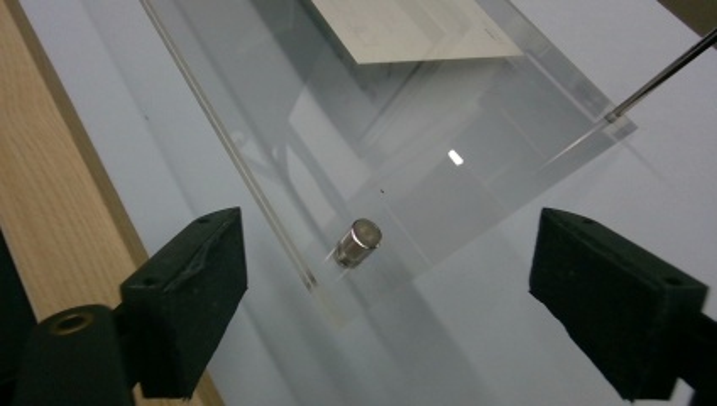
**Depth comparison between the slanted rod at (668, 71) and pixel (224, 19): which is farther?
A. the slanted rod at (668, 71)
B. pixel (224, 19)**
A

**whats closer to the camera pixel (462, 244) or pixel (687, 308)
A. pixel (462, 244)
B. pixel (687, 308)**
B

**which is deeper pixel (355, 98) or pixel (384, 291)
A. pixel (384, 291)
B. pixel (355, 98)**
B

**Of pixel (599, 193) and the short metal stud at (359, 242), which one is farther from the camera?
A. pixel (599, 193)
B. the short metal stud at (359, 242)**
A

**Estimate the camera's range to pixel (218, 65).
A. 16 centimetres
B. 23 centimetres
C. 49 centimetres
D. 33 centimetres**
A

**how far away is the short metal stud at (359, 242) from pixel (218, 65)
A. 10 centimetres
B. 14 centimetres**
A

